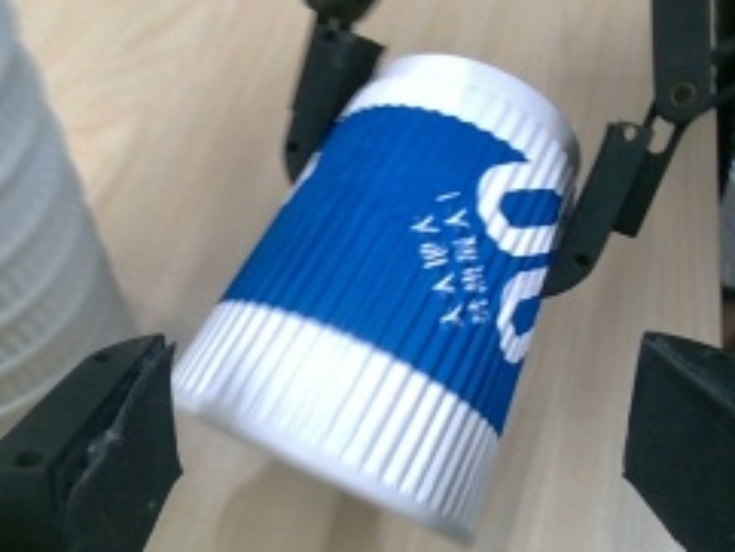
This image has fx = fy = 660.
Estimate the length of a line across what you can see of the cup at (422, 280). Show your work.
Real size ~ 5.6 cm
Opposite edges: (282, 213), (529, 331)
Size in pixels = sqrt((529 - 282)**2 + (331 - 213)**2) = 274 px
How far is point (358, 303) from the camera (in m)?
0.12
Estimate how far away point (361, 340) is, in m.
0.12
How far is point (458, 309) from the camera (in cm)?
12.1
